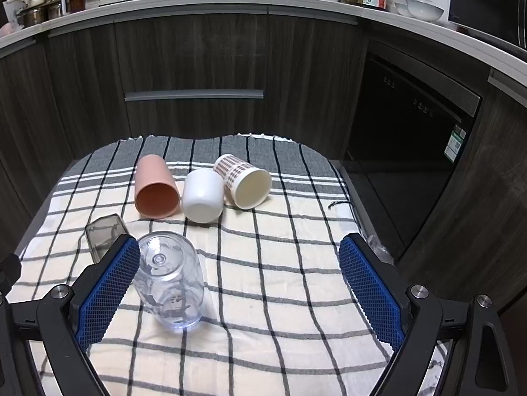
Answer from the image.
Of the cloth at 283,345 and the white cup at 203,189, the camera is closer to the cloth.
